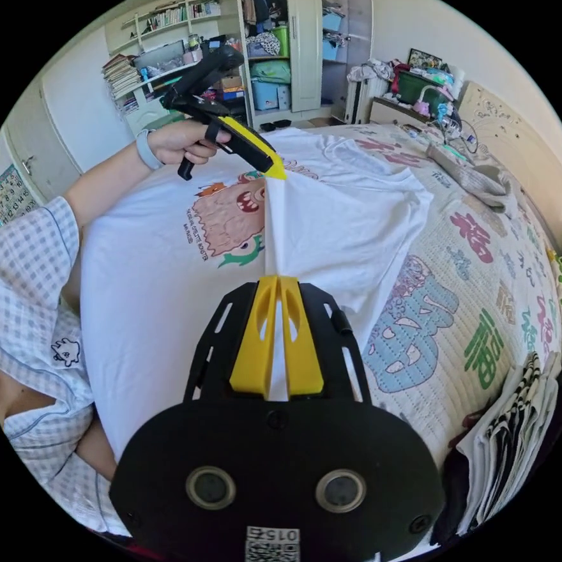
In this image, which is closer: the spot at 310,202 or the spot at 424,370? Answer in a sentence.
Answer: When the spot at 310,202 and the spot at 424,370 are compared by distance to the camera, the closer is the spot at 424,370.
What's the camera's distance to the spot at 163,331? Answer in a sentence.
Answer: Judging by eye, the spot at 163,331 is 17.6 cm from the camera.
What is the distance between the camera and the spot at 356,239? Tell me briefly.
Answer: The depth of the spot at 356,239 is 21.6 cm.
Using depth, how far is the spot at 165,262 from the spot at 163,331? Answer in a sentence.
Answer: A string stretched from the spot at 165,262 to the spot at 163,331 would measure 9.5 cm.
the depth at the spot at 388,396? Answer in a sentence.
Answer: The spot at 388,396 appears at a camera distance of 13.3 cm.
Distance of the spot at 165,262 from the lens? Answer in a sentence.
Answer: Judging by eye, the spot at 165,262 is 21.7 cm from the camera.
